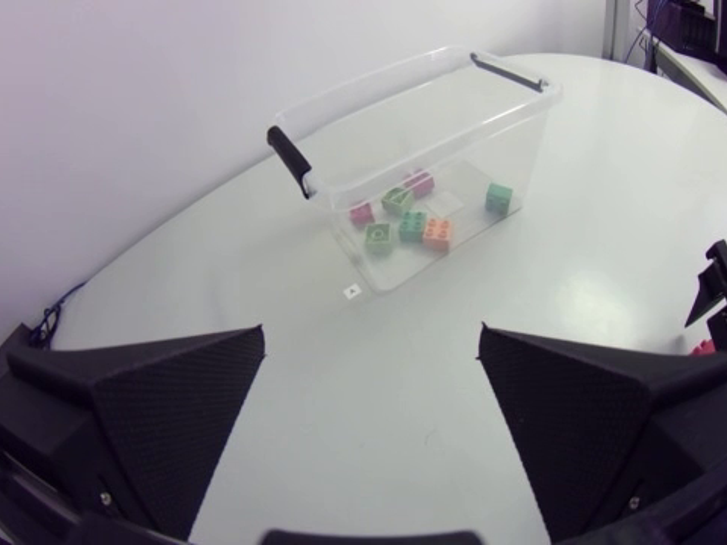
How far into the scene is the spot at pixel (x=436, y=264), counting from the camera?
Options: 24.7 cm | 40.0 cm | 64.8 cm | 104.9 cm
40.0 cm
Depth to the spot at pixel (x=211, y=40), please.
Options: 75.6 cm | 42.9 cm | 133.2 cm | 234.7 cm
42.9 cm
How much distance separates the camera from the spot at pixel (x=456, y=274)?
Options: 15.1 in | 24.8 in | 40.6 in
15.1 in
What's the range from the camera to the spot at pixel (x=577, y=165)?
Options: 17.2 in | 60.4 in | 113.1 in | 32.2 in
17.2 in
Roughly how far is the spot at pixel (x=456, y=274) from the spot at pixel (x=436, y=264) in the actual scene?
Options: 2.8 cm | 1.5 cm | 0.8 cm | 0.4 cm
2.8 cm
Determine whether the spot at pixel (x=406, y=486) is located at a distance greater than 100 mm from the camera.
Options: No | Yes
Yes
